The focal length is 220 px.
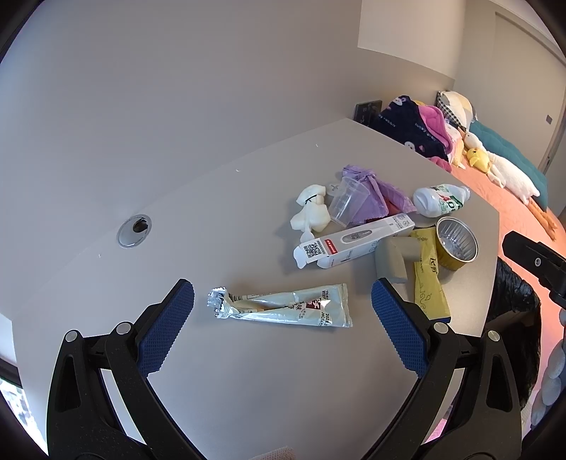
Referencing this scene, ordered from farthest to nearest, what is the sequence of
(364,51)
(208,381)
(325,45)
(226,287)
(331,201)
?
(364,51) > (325,45) > (331,201) > (226,287) > (208,381)

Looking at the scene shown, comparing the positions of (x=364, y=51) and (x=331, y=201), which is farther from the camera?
(x=364, y=51)

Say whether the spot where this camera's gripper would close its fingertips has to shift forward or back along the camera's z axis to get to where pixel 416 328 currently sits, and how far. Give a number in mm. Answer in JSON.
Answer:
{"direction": "back", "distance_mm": 65}

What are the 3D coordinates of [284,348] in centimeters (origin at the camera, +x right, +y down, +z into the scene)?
(0.0, 11.9, 18.6)

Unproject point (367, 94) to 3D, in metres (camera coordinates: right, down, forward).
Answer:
(0.255, -0.402, 0.550)

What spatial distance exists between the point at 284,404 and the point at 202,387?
78 millimetres

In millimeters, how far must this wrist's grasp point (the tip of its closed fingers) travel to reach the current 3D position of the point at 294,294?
88

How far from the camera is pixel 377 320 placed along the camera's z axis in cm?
20.4

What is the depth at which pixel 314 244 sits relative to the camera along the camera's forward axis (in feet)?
0.776

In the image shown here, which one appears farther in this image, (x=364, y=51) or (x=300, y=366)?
(x=364, y=51)

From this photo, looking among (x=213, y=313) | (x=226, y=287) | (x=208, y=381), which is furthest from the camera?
(x=226, y=287)

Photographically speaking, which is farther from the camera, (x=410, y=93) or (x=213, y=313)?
(x=410, y=93)

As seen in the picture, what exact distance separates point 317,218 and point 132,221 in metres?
0.280

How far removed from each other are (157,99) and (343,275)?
13.04 inches

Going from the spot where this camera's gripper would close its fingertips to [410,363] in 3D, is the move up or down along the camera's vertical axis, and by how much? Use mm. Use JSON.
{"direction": "down", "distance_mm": 20}

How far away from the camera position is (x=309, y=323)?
0.194m

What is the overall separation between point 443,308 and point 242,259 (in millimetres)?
246

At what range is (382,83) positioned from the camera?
0.573 meters

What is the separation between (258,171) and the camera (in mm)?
364

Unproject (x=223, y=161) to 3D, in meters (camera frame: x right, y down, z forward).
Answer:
(-0.110, -0.114, 0.370)

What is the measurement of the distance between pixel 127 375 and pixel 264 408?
0.163 metres

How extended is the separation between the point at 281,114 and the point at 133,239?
0.347 m

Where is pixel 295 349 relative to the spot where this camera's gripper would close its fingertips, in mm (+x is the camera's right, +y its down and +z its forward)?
(11, 85, 55)

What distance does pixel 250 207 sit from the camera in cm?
30.7

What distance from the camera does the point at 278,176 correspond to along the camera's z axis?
356 millimetres

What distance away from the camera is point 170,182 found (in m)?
0.316

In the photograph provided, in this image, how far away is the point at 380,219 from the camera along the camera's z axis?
26.6 cm
